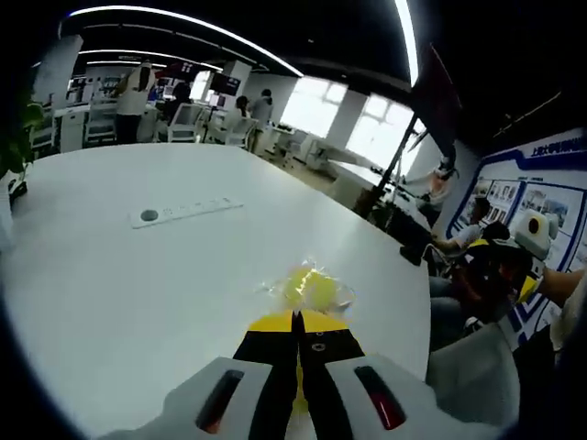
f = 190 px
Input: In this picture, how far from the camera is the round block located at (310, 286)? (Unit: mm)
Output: Approximately 286 millimetres
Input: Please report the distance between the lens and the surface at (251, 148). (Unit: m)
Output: Approximately 3.560 metres
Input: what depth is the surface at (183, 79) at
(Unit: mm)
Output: Approximately 2085 millimetres
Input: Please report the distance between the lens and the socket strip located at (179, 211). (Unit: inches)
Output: Approximately 14.6 inches
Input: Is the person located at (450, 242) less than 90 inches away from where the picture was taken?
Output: Yes
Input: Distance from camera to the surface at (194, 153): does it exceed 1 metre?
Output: No
